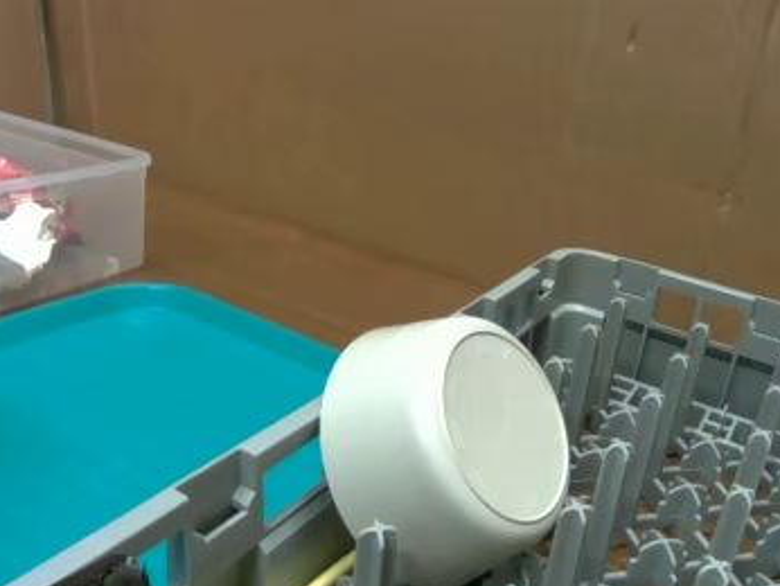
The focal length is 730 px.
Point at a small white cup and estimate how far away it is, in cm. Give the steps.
Pixel: (442, 429)
Opposite edges: (385, 330), (500, 559)
Size in the image = sqrt((500 - 385)^2 + (559 - 330)^2) = 256 px
Physical size ≈ 10.1 cm
Distance from the camera = focal length * physical size / size in the image = 730 * 10.1 / 256 = 28.8 cm
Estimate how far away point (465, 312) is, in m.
0.398
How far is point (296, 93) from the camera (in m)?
0.755
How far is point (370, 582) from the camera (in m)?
0.250
